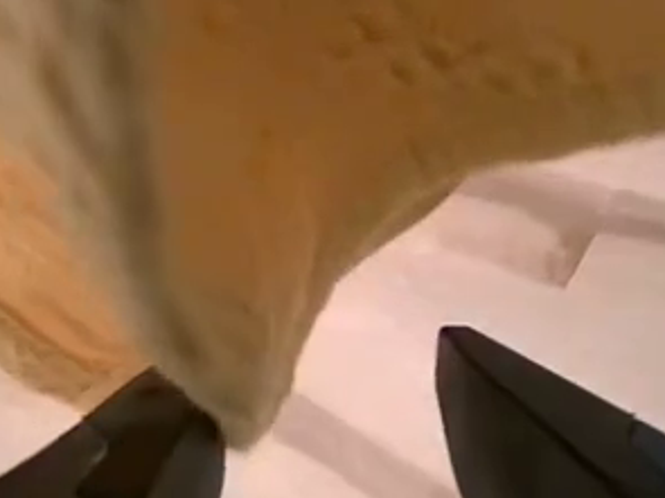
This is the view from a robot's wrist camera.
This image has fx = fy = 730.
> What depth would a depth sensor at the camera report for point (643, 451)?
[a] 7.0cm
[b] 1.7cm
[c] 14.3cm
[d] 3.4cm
[a]
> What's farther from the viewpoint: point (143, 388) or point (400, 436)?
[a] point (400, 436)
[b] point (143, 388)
[a]
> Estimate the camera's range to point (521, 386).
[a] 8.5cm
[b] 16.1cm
[a]
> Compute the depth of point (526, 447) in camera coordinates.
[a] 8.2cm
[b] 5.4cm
[a]
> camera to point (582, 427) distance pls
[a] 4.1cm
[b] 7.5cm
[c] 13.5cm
[b]
